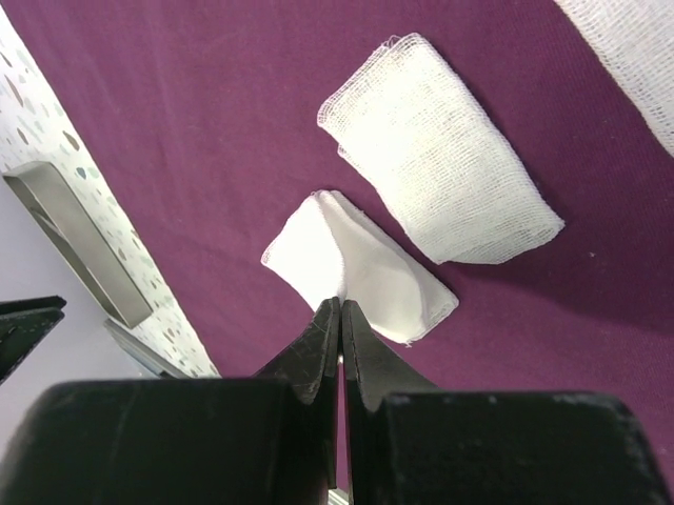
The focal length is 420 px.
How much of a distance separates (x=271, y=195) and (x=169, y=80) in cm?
6.9

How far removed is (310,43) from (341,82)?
0.015 meters

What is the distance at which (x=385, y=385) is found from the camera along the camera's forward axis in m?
0.076

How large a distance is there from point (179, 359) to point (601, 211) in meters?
0.570

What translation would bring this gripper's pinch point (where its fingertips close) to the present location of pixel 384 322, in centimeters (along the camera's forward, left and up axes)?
(1.6, -1.7, -0.7)

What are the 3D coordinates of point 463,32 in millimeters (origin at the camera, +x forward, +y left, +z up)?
(100, -29, 55)

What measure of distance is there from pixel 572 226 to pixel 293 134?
0.333 feet

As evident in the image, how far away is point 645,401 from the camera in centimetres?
13.0

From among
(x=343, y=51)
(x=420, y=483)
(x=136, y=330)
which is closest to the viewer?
(x=420, y=483)

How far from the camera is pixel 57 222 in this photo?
0.394m

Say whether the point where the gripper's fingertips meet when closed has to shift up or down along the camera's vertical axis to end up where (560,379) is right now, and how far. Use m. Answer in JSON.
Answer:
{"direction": "down", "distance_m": 0.025}

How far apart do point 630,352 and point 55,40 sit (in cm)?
31.0

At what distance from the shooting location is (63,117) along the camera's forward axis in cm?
30.2

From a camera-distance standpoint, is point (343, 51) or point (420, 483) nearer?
point (420, 483)

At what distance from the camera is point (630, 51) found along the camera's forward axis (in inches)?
3.22

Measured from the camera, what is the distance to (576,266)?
0.118 m

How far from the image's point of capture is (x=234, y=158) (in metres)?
0.192

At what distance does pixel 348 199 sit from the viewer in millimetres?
161

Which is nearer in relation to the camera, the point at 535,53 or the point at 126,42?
the point at 535,53

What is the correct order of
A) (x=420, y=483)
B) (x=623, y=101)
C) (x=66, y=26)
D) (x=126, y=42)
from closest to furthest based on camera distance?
(x=420, y=483), (x=623, y=101), (x=126, y=42), (x=66, y=26)

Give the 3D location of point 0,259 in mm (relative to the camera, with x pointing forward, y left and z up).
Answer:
(628, 529, 0)

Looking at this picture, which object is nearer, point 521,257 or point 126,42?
point 521,257

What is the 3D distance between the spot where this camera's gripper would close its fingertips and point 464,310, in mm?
47

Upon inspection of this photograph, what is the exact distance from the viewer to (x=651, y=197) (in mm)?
95

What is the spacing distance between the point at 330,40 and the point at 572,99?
70 mm

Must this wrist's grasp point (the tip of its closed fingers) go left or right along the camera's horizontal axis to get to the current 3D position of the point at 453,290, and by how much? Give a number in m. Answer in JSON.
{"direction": "right", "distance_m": 0.042}

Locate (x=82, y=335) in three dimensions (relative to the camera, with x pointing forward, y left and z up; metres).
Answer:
(0.760, 0.487, -0.141)
